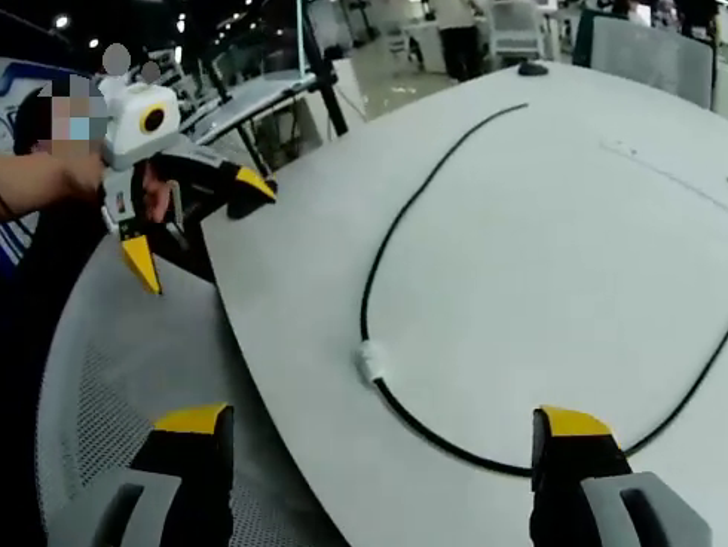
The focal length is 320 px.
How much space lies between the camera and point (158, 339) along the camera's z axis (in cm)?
25.6

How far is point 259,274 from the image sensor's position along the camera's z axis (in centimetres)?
37.6

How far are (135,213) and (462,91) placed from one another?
0.76m

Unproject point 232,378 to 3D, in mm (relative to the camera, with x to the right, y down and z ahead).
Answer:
(-134, 108, 289)

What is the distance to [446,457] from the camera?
182mm

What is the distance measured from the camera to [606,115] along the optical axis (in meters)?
0.43

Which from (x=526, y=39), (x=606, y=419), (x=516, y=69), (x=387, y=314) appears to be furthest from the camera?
(x=526, y=39)

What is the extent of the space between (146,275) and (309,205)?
0.30 meters

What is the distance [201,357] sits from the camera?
28.6 cm

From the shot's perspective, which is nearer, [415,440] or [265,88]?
[415,440]

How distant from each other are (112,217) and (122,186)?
1.36 inches

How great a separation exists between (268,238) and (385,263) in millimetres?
191

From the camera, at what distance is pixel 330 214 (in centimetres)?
42.0

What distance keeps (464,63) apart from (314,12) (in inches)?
110.92

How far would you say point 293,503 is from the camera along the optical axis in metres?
0.19

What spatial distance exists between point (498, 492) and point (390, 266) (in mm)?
233

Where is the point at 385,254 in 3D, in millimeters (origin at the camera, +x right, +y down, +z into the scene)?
(23, -20, 336)

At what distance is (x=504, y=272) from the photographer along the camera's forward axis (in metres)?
0.27

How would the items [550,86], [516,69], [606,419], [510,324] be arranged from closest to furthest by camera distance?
[606,419] < [510,324] < [550,86] < [516,69]

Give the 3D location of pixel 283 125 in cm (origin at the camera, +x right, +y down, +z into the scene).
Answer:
(-70.1, -125.8, 241.9)

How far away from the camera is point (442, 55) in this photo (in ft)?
10.21

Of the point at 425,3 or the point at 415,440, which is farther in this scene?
the point at 425,3

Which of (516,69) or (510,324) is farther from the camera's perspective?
(516,69)
